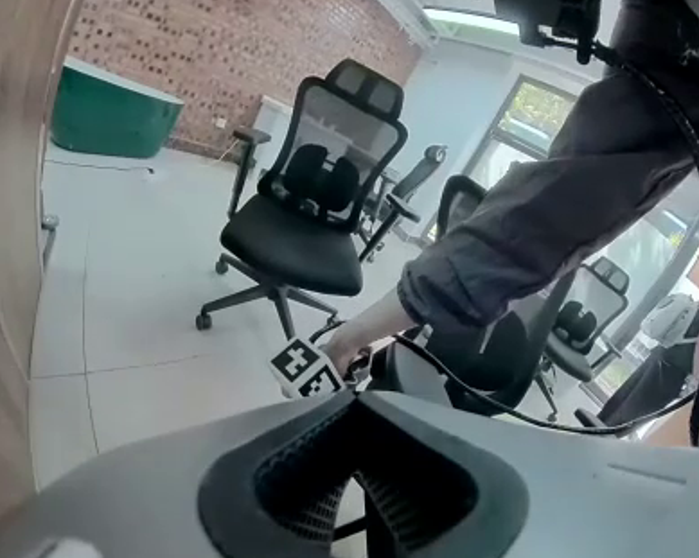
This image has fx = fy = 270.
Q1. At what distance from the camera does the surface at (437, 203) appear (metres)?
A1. 3.337 m

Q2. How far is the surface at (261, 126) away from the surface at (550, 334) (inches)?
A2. 127.4 in

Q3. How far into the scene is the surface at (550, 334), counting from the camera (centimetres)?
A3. 170.9 cm

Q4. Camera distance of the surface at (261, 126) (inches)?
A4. 99.0 in

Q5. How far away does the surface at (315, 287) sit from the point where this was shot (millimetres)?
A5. 848 mm

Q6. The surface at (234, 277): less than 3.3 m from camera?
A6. yep

